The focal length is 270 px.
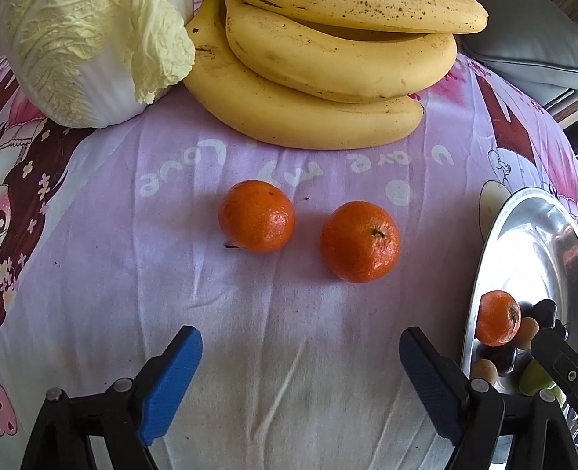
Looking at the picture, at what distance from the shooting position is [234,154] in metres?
0.167

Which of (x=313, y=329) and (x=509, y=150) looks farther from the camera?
(x=509, y=150)

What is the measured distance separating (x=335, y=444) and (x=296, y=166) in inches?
7.17

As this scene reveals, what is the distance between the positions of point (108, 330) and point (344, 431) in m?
0.159

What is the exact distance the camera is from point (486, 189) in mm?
187

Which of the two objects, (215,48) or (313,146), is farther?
(313,146)

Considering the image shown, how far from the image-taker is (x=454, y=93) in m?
0.222

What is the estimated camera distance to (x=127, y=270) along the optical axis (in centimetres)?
14.0

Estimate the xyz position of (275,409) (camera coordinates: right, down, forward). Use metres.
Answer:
(-0.009, 0.101, 0.132)

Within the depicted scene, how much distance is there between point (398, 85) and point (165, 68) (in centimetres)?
12.8

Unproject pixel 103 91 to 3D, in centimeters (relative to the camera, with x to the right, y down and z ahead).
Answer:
(-10.3, -8.2, 10.8)

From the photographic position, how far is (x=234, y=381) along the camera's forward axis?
0.135m

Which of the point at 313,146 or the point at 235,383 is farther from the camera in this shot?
the point at 313,146

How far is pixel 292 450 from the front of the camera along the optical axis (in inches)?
4.92

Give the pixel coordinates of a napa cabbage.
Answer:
[88, 29]

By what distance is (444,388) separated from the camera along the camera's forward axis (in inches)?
2.63

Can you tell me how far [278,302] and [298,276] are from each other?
1.9cm

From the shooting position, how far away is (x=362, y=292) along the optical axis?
0.512 ft
